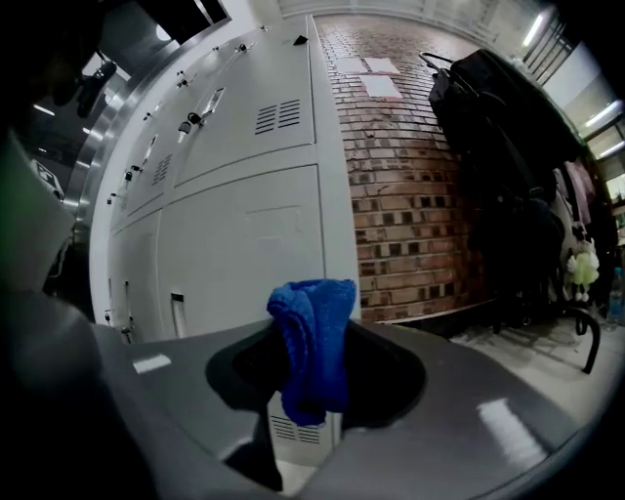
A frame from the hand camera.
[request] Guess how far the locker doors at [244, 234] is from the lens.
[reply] about 15.3 centimeters
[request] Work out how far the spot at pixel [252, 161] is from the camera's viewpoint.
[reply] about 16.2 centimeters
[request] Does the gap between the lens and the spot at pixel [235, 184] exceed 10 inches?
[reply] nope
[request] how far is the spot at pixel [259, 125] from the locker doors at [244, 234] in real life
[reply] about 16.1 centimeters
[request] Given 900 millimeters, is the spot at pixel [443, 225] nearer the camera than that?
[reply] yep
